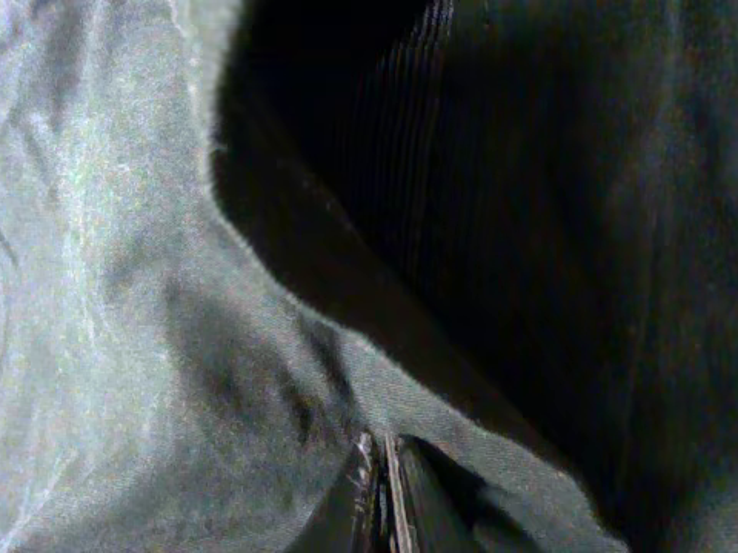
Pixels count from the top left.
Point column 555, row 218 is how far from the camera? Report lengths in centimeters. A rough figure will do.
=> 10 centimeters
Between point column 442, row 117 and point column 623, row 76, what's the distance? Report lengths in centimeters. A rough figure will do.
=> 4 centimeters
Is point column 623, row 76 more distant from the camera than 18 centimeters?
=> no
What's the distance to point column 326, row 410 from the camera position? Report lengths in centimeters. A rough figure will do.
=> 12 centimeters
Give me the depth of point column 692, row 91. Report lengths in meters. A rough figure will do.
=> 0.08 meters
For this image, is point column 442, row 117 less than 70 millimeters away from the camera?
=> no
